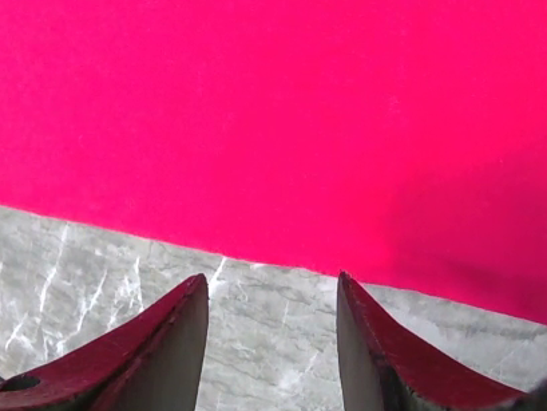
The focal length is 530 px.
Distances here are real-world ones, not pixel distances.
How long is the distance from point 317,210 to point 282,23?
0.209ft

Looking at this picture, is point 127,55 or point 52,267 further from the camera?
point 52,267

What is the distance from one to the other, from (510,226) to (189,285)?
95 mm

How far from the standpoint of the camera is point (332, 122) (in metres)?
0.173

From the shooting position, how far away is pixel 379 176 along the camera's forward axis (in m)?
0.171

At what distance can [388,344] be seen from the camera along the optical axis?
0.092m

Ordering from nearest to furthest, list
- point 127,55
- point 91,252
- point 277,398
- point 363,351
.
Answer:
point 363,351 → point 127,55 → point 277,398 → point 91,252

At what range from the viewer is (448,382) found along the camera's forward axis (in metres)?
0.074

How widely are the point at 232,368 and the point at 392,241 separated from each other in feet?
0.351

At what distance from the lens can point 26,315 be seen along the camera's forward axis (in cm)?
31.7

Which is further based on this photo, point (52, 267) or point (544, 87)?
point (52, 267)

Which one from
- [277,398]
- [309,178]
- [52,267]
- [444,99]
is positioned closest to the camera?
[444,99]

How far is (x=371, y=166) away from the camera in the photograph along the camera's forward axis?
17.1 centimetres

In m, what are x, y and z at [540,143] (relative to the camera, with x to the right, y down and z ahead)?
(0.074, -0.017, 0.143)

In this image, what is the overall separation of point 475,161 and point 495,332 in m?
0.058

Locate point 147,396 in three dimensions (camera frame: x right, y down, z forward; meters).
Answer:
(-0.021, 0.032, 0.089)

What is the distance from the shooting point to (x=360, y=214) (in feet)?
0.585

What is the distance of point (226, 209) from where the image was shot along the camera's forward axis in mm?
208

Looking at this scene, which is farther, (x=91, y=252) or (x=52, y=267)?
(x=52, y=267)

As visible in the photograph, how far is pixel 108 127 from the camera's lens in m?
0.226

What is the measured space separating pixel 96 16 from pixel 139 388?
6.64 inches

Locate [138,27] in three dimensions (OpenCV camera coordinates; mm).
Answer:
(-51, -67, 201)
